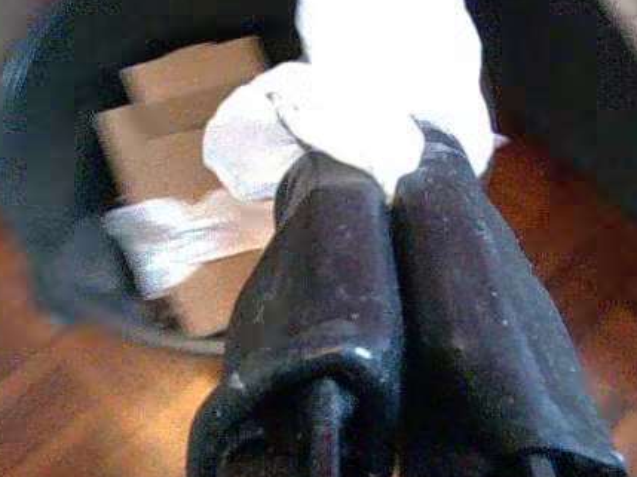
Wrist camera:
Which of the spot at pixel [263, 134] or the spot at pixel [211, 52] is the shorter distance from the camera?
The spot at pixel [263, 134]

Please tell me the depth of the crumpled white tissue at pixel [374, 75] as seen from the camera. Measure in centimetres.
8.9cm

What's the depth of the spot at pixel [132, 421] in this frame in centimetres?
61.1cm

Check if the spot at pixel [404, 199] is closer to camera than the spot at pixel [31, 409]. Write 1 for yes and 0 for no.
1

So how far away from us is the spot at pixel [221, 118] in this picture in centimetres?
9.3cm

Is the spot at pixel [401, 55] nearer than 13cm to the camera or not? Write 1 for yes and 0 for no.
1

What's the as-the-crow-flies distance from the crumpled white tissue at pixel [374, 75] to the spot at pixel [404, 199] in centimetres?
2.9cm

